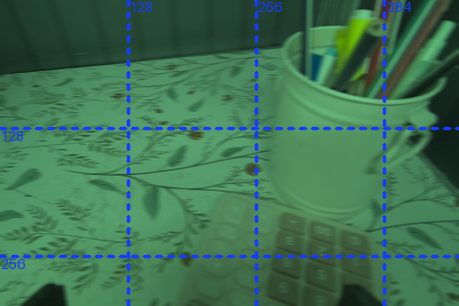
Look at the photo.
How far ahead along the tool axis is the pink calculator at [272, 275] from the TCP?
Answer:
6.2 cm
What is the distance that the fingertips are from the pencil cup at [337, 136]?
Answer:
12.5 cm
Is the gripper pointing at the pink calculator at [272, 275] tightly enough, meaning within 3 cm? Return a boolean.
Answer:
False
